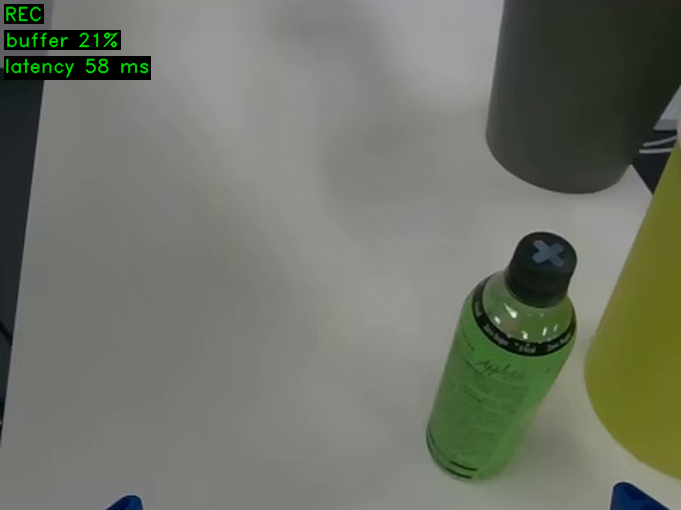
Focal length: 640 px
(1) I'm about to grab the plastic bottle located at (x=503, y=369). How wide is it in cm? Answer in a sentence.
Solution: Measured across, the plastic bottle located at (x=503, y=369) comes to 6.0 cm.
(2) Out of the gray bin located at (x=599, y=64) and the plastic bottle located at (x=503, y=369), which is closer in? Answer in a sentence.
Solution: Weighing the gray bin located at (x=599, y=64) against the plastic bottle located at (x=503, y=369) for camera distance, the nearer is the plastic bottle.
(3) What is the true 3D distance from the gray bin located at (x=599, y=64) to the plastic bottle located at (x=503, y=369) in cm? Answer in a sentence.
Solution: distance from the gray bin located at (x=599, y=64) to the plastic bottle located at (x=503, y=369) is roughly 31.9 cm
